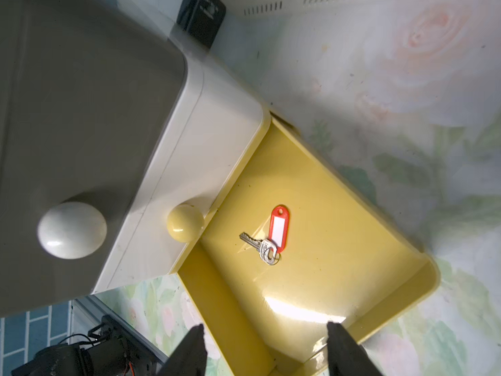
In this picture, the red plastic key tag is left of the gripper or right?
right
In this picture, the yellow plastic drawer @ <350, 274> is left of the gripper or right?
right
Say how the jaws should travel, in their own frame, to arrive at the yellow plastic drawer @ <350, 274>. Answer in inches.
3.3 inches right, 2.5 inches down, 4.0 inches forward
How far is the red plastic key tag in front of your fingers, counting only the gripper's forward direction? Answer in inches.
6.0 inches
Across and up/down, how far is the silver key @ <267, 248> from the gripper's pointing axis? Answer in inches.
0.3 inches right, 2.8 inches down
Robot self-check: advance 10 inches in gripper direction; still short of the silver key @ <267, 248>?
no
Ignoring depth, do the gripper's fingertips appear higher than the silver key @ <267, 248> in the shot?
no
